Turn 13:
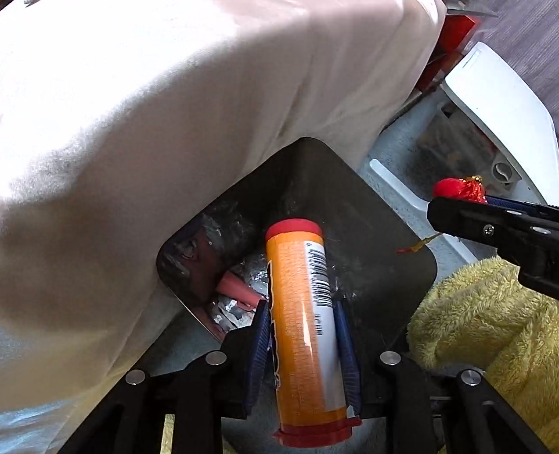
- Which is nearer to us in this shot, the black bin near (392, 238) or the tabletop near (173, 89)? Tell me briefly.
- The tabletop, I think.
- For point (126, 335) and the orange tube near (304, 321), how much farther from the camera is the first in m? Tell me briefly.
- Close to 0.080 metres.
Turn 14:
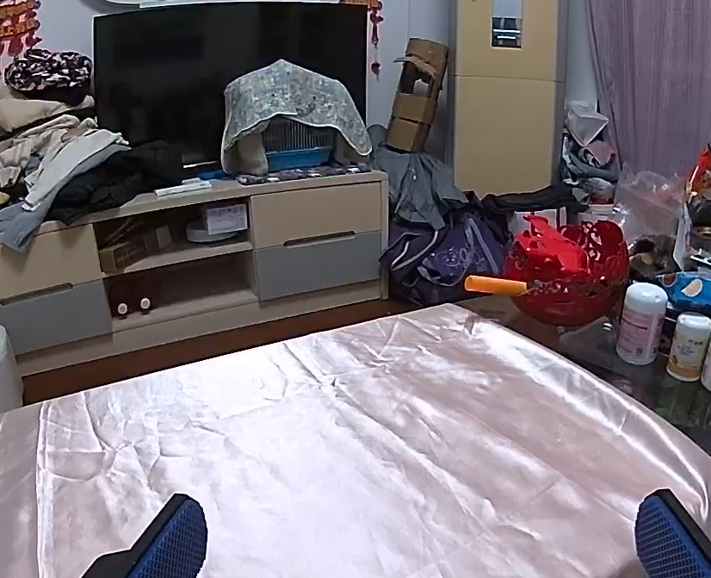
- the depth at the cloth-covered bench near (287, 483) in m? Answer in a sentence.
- It's roughly 0.472 metres from the lens.
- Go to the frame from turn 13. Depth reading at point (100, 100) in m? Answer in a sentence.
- Point (100, 100) sits about 0.058 metres away.
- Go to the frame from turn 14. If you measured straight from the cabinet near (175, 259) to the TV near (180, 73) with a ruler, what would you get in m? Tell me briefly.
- approx 0.709 metres
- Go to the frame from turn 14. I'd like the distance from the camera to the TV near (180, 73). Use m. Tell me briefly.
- 1.786 metres.
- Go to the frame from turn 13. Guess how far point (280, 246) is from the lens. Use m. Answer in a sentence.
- I'd estimate 0.119 metres.
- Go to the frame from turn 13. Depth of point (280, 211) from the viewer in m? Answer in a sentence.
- I'd say 0.360 metres.
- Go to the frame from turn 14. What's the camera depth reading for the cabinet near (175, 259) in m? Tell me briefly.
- Roughly 1.678 metres from the viewpoint.
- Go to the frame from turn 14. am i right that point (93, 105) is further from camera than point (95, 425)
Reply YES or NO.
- YES
